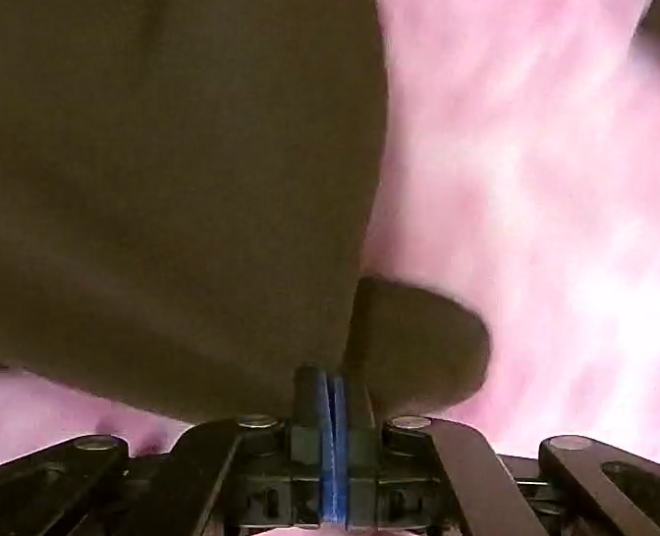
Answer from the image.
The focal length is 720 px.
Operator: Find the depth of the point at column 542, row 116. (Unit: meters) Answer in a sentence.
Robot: The camera sees the point at column 542, row 116 at a depth of 0.202 m.
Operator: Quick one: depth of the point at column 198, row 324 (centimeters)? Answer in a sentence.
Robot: Measured from the camera, the point at column 198, row 324 is 19.9 cm away.
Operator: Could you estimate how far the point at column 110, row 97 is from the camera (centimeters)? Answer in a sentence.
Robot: The distance from the camera to the point at column 110, row 97 is 21.8 cm.
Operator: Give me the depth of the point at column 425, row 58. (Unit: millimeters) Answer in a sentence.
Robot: In this image, the depth of the point at column 425, row 58 is roughly 211 mm.
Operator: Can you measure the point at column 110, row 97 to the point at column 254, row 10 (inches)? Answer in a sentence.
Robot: In the real scene, the point at column 110, row 97 and the point at column 254, row 10 are separated by 2.1 in, point to point.
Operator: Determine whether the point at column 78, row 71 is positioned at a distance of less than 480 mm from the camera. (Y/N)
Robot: Y
